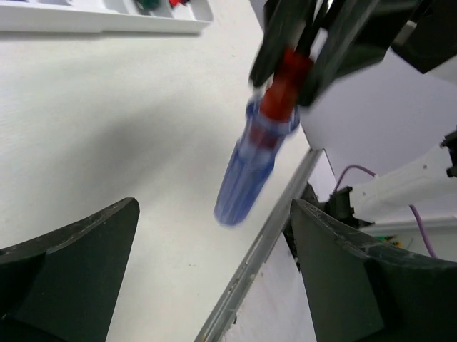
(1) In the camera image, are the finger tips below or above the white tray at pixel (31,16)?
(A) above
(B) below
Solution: B
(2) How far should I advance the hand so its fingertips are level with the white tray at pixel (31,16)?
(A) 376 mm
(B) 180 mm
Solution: B
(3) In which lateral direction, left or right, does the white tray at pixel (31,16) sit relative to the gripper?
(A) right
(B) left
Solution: B
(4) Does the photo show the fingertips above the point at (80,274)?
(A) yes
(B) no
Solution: A
